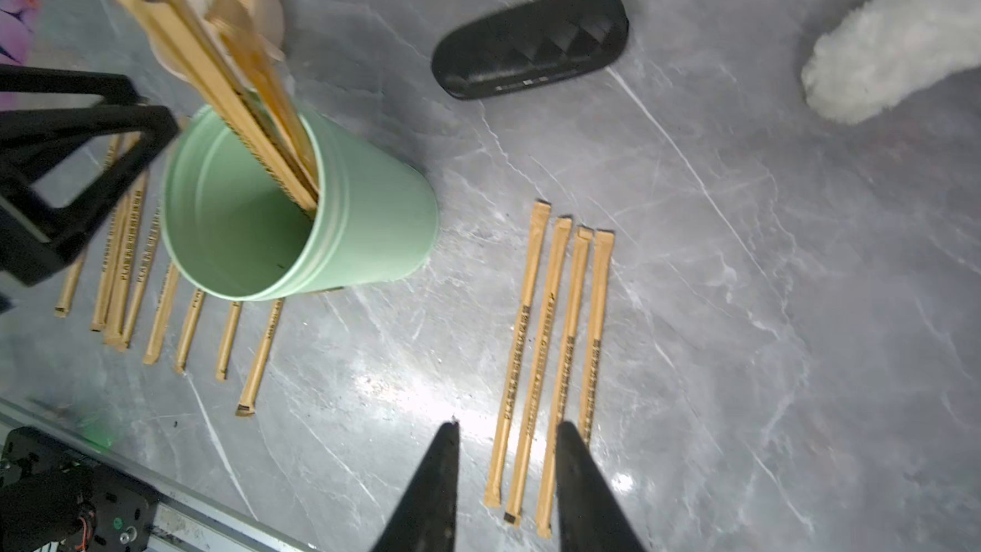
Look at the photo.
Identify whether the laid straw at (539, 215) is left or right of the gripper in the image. The answer is right.
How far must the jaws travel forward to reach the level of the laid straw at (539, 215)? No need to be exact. 0.23 m.
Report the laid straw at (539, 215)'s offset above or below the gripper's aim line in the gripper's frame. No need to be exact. The gripper should go 0.04 m down.
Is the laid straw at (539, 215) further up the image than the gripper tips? Yes.
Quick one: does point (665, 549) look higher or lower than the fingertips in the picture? Point (665, 549) is lower in the picture.
